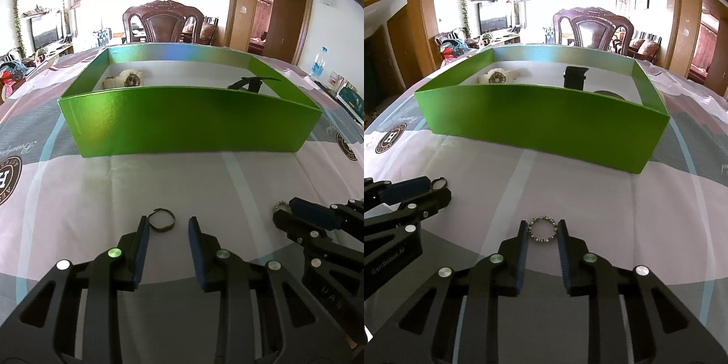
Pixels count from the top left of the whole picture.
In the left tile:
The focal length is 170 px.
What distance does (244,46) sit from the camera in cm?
159.2

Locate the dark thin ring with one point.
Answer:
(163, 221)

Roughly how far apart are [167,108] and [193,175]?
0.216 feet

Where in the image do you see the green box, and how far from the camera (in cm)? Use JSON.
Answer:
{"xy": [185, 123], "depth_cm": 14.3}

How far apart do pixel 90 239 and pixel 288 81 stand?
30.6 cm

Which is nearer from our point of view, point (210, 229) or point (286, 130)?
point (210, 229)

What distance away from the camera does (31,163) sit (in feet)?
0.48

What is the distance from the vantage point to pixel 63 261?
0.206 ft

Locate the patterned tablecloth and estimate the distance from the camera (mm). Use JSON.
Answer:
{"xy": [61, 218], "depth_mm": 120}

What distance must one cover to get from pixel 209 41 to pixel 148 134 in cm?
266.4

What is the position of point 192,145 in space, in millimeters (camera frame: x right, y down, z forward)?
(11, -37, 168)

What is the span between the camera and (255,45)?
3.06 m

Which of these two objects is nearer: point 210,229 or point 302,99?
point 210,229

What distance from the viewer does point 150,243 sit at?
0.400 ft

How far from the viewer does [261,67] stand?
0.23 metres

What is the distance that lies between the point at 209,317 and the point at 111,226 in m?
0.10

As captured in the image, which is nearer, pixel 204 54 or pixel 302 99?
pixel 302 99

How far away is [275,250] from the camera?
12.6 cm

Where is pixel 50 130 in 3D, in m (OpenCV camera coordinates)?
(-0.183, -0.073, 0.181)

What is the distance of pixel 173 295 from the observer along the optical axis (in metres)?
0.10
